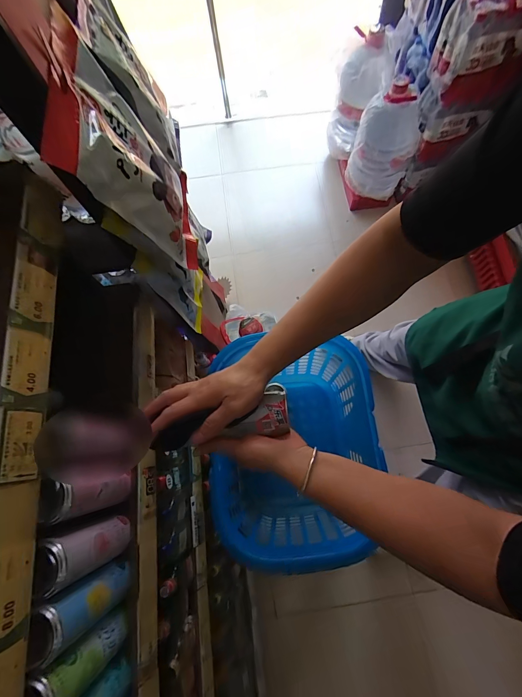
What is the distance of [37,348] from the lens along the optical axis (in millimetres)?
310

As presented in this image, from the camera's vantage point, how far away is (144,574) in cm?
44.2

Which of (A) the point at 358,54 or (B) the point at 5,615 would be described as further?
(A) the point at 358,54

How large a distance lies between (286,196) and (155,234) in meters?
1.61

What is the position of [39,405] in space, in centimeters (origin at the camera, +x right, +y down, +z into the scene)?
(-20.5, 5.4, 29.9)

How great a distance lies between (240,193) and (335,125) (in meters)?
0.59

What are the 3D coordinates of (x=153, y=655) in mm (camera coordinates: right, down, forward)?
(-147, 427, 413)

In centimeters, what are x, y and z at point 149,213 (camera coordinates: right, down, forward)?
(-13.5, -16.6, 39.8)

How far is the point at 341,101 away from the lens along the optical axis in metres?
1.45

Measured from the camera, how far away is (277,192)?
1.80 m

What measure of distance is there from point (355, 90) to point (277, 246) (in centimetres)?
73.3

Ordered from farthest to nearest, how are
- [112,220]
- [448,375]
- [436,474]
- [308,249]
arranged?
1. [308,249]
2. [436,474]
3. [448,375]
4. [112,220]

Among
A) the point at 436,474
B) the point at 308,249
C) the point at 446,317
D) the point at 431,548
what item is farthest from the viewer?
the point at 308,249

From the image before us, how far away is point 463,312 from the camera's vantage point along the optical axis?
0.60 m

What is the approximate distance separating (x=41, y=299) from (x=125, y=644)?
1.482ft

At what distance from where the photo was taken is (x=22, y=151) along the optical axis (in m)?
0.51

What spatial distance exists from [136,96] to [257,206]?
1422mm

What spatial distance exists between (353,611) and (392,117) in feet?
6.34

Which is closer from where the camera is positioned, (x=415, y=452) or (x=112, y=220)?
(x=112, y=220)

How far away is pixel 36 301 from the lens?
0.32 m

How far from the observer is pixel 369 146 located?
1337mm

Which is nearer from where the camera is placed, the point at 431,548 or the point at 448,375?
the point at 431,548

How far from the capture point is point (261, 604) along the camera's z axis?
105.9 cm
